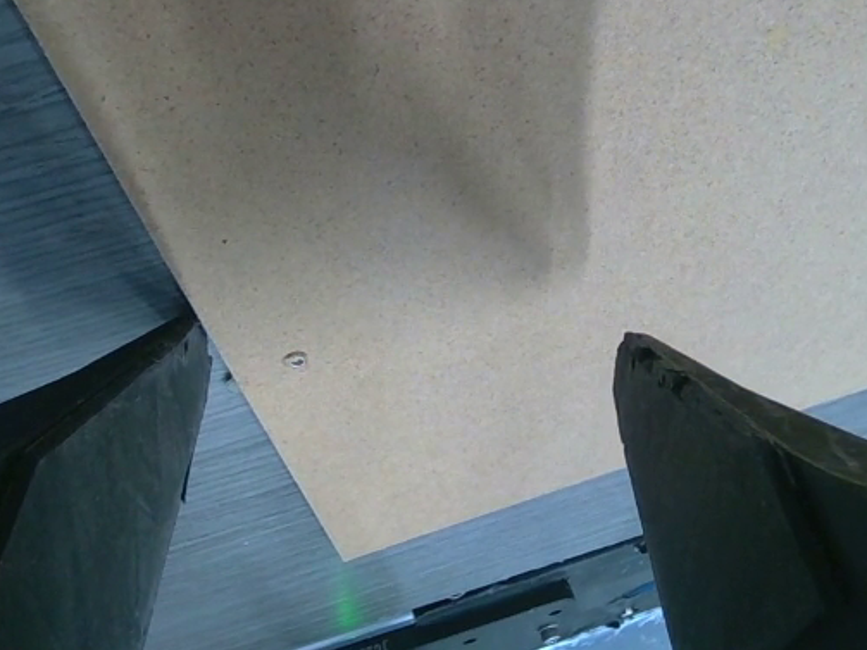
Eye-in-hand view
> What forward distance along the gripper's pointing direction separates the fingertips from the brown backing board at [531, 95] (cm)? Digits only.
2.3
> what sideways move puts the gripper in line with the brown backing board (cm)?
right by 2.3
